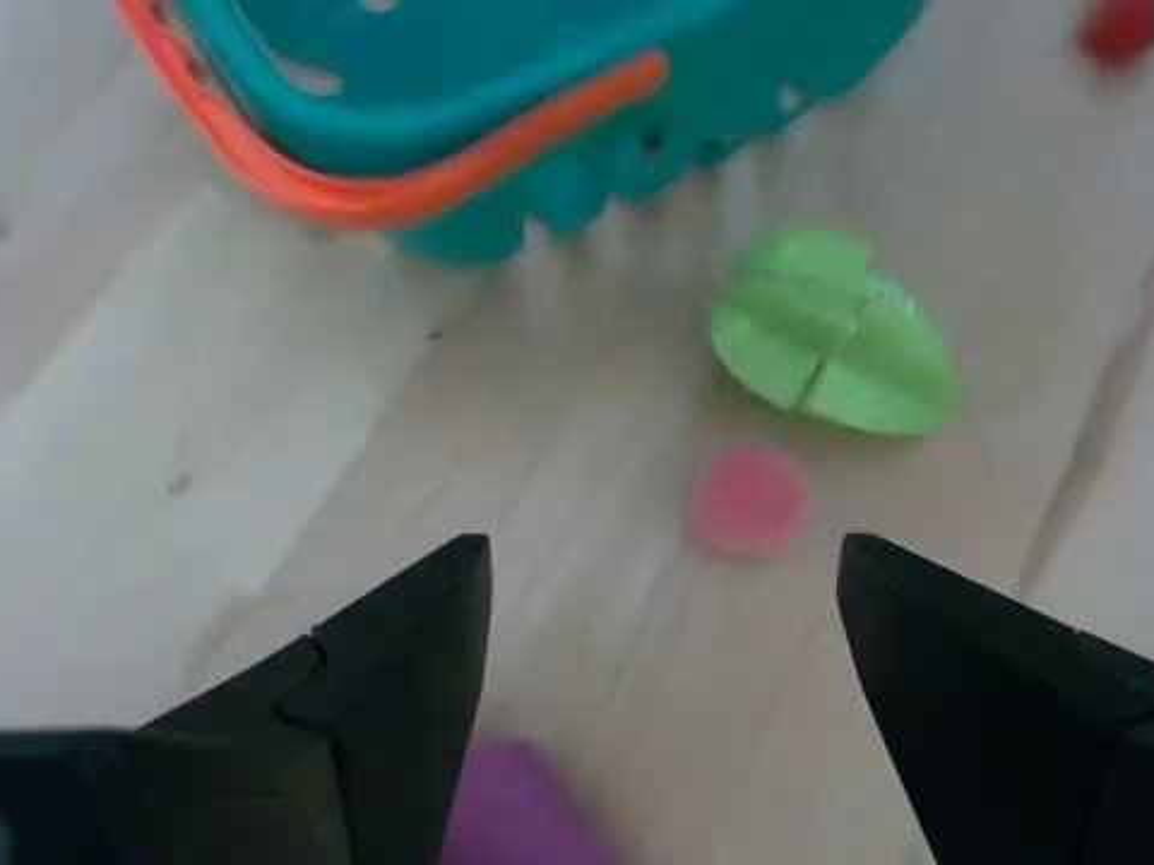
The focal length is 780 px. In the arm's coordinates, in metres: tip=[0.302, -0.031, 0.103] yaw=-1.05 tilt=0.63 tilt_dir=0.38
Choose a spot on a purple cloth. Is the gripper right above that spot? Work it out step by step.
Purple cloth: pixel (518, 825)
Where the gripper would land: (599, 616)
Gap right in the image ≈ -0.021 m
Gap up in the image ≈ -0.051 m
Image right, in the arm's axes = (cos(yaw), sin(yaw)) = (cos(-1.05), sin(-1.05)) = (0.498, -0.867)
Image up, in the arm's axes = (-sin(yaw), cos(yaw)) = (0.867, 0.498)
Move = gap right * image right + gap up * image up = -0.021 * (0.498, -0.867) + (-0.051) * (0.867, 0.498) = (-0.055, -0.007) m
New position = tip + move = (0.302, -0.031) + (-0.055, -0.007) = (0.247, -0.038) m
Length of the move = sqrt((-0.055)^2 + (-0.007)^2) = 0.055 m
Lined up (within 0.02 m)? 0.055 >= 0.02, so no
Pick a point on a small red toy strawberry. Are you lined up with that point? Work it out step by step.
Small red toy strawberry: pixel (1116, 37)
Where the gripper would land: (599, 616)
Gap right in the image ≈ 0.184 m
Gap up in the image ≈ 0.201 m
Image right, in the arm's axes = (cos(yaw), sin(yaw)) = (cos(-1.05), sin(-1.05)) = (0.498, -0.867)
Image up, in the arm's axes = (-sin(yaw), cos(yaw)) = (0.867, 0.498)
Move = gap right * image right + gap up * image up = 0.184 * (0.498, -0.867) + 0.201 * (0.867, 0.498) = (0.266, -0.059) m
New position = tip + move = (0.302, -0.031) + (0.266, -0.059) = (0.568, -0.090) m
Length of the move = sqrt(0.266^2 + (-0.059)^2) = 0.272 m
Lined up (within 0.02 m)? 0.272 >= 0.02, so no
